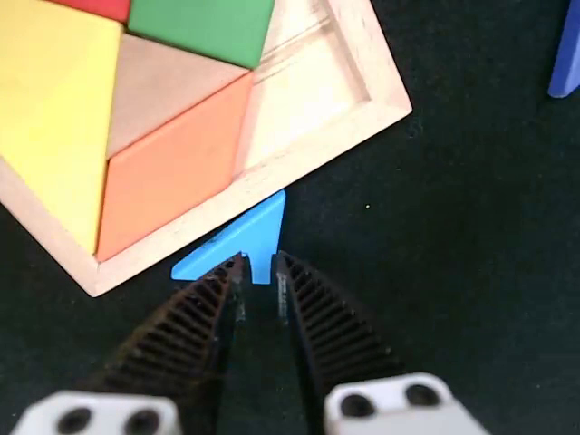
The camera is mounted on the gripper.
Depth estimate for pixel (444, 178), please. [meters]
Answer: about 0.151 meters
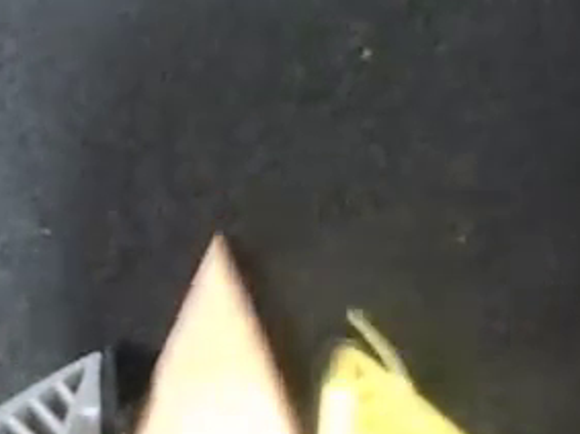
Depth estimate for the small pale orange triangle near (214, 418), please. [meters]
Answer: about 0.111 meters
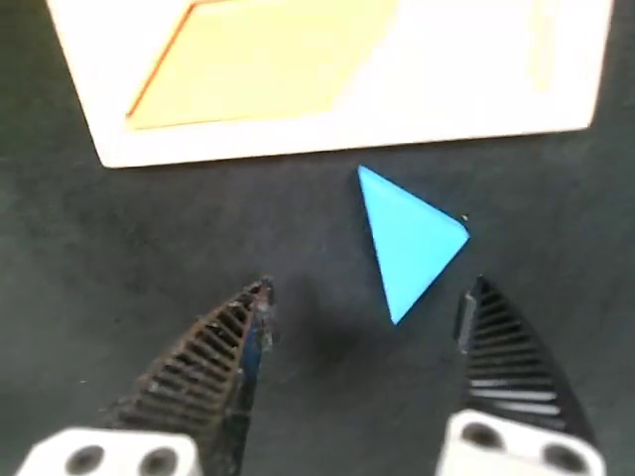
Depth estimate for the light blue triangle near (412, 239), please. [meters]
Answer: about 0.129 meters
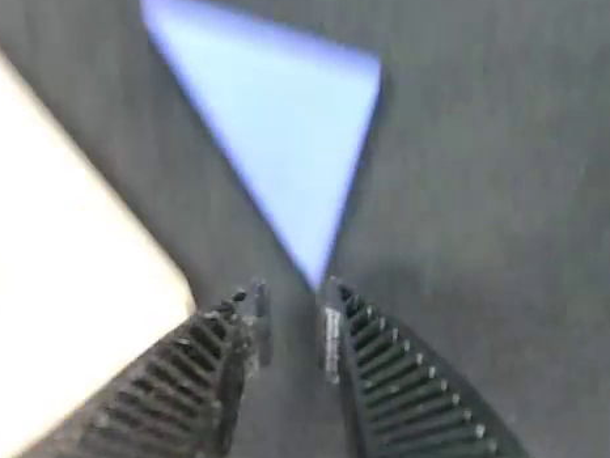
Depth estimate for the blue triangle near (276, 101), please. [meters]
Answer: about 0.135 meters
